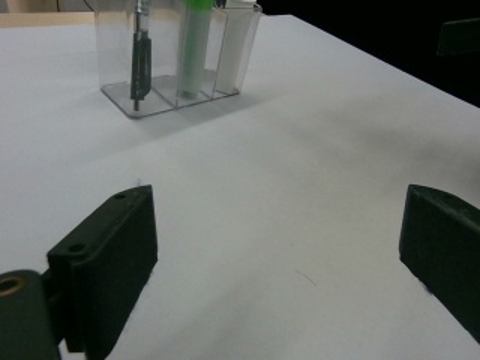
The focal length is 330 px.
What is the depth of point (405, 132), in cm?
37.0
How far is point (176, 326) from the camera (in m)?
0.153
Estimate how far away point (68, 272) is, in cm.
6.2
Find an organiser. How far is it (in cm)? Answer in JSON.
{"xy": [174, 44], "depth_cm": 24.5}
